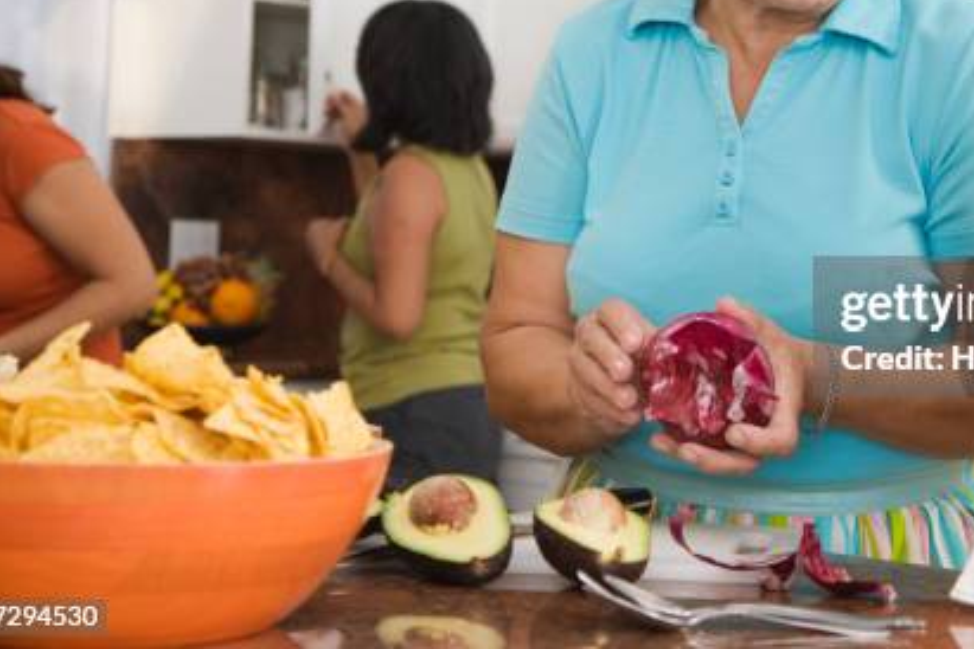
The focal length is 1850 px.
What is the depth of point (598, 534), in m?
1.115
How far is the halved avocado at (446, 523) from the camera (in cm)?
115.6
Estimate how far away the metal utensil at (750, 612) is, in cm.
101.5
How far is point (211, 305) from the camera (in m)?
4.258
